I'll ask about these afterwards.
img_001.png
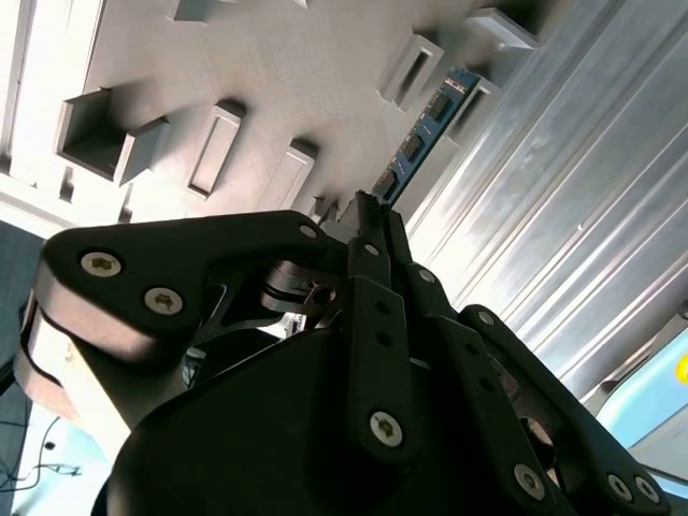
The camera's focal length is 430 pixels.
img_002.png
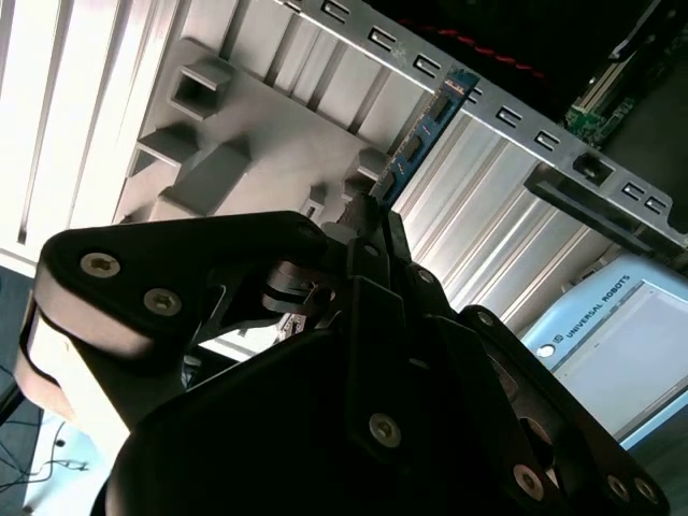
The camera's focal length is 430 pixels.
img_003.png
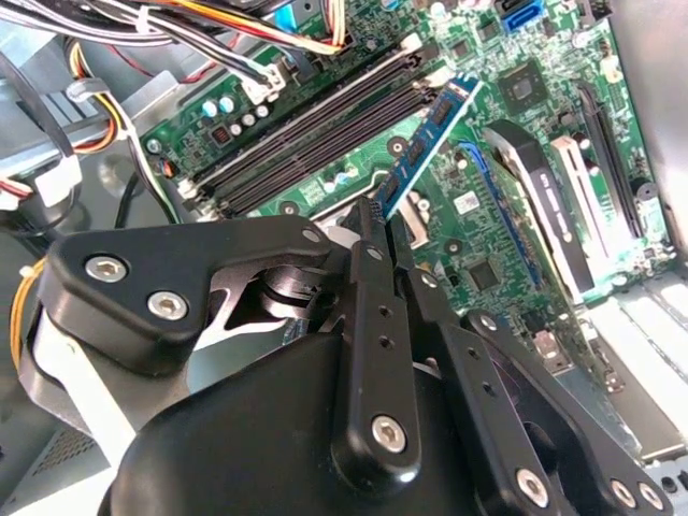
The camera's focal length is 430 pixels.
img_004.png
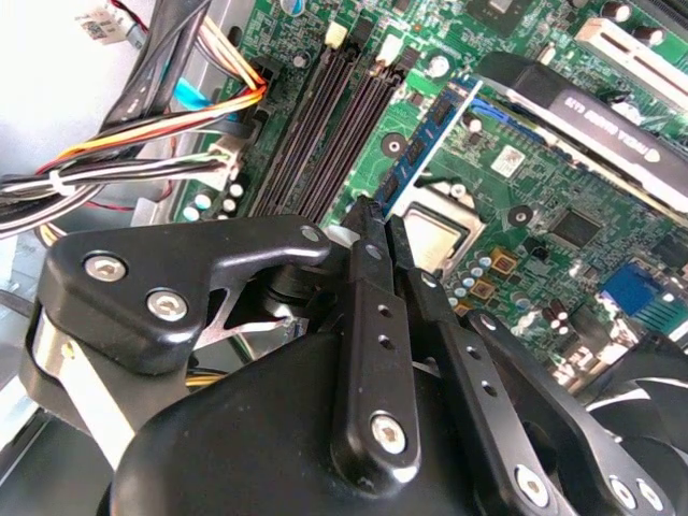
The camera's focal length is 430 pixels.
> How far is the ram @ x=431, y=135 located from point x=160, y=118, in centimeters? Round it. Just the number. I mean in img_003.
17
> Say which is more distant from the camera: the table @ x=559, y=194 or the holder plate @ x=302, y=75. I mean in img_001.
table
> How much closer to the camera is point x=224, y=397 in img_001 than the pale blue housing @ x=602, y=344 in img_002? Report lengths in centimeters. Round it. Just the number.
36
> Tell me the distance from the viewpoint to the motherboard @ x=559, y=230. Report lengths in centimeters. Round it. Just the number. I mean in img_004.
22
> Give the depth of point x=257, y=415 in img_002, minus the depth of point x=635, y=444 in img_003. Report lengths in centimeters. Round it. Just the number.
-14
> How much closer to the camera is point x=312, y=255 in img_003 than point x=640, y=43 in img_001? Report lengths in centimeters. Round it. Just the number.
12
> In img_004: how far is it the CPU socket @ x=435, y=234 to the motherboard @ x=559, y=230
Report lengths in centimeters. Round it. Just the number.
6
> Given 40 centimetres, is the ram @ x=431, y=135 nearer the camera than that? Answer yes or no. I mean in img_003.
Yes.
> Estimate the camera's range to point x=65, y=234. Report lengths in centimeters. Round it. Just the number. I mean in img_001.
8
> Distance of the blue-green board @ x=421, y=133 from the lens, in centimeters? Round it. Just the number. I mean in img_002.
16
